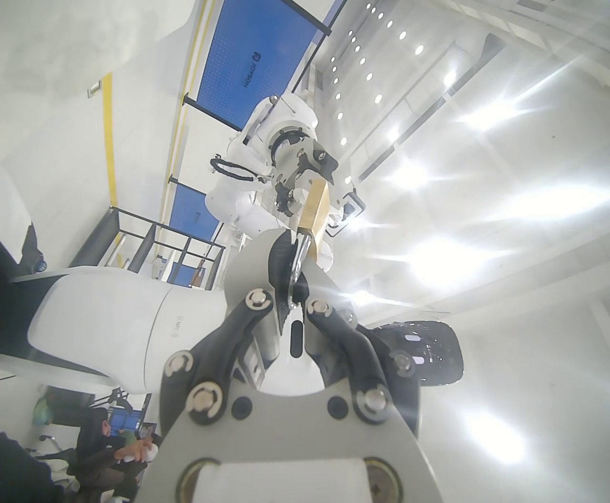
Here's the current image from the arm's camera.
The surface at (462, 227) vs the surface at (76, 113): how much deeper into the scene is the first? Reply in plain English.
Something like 3.04 m.
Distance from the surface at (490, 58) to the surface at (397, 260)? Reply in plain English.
4.76 m or so.
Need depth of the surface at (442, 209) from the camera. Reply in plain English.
Looks like 4.56 m.
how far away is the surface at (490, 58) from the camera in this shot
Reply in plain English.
It's 4.36 m away.
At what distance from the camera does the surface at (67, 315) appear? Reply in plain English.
Looks like 0.37 m.
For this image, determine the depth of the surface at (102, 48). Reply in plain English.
That's 0.23 m.
